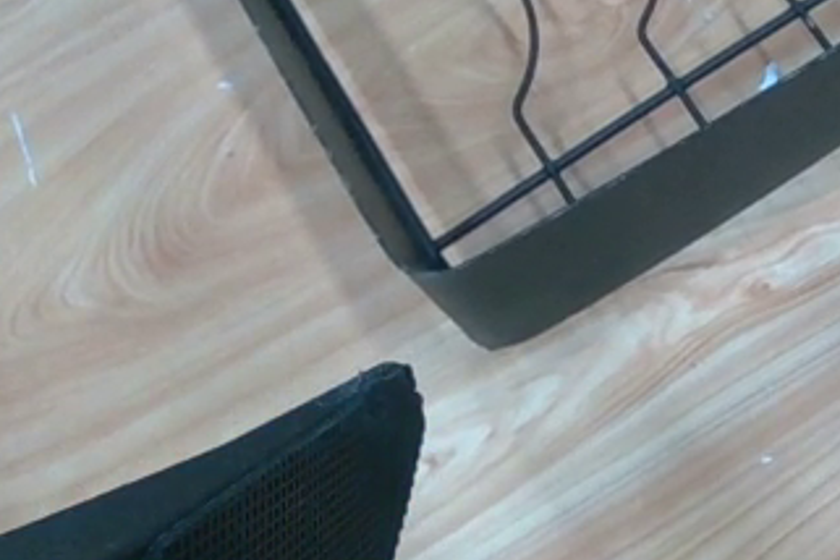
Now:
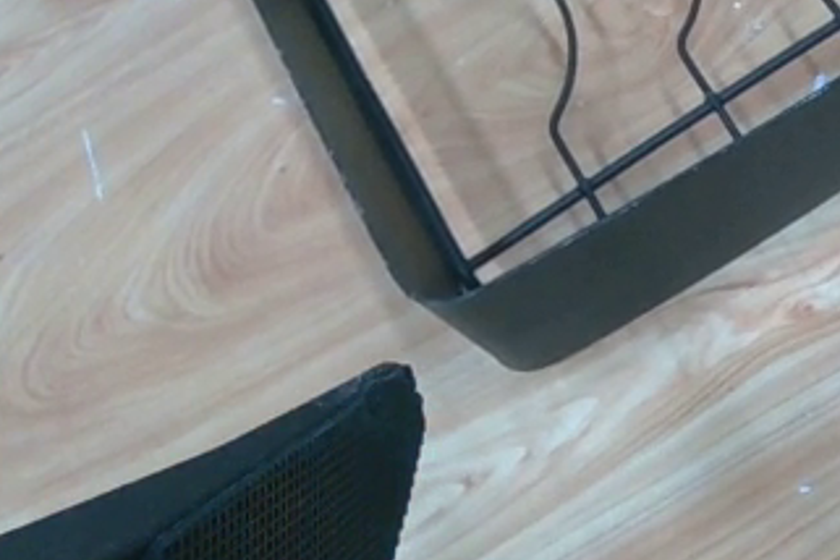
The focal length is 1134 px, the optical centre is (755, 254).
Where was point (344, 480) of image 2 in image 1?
on the gripper
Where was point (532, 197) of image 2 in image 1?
[490, 181]
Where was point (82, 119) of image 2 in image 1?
[11, 102]
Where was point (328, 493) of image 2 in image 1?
on the gripper
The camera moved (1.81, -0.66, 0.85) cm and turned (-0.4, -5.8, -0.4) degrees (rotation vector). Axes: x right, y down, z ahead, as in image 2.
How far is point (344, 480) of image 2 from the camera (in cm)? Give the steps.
In image 1: it moves with the camera, so can't triangulate
Depth: about 12.2 cm
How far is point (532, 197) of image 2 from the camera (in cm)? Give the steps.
In image 1: (490, 181)
Lens distortion: small
With the camera's turn undone = (490, 181) rotated by (0.4, 5.8, 0.4) degrees = (609, 173)
Parallax in x = 609 - 532 = 77 px
Pixels from centre = 609 - 755 = -146 px
Depth = (focal length * move right - pixels from centre * move ahead) / parallax = (1134 * 1.81 - (-146) * 0.85) / 77 = (2052.54 - (-124.1)) / 77 = 2176.64 / 77 = 28.3 cm
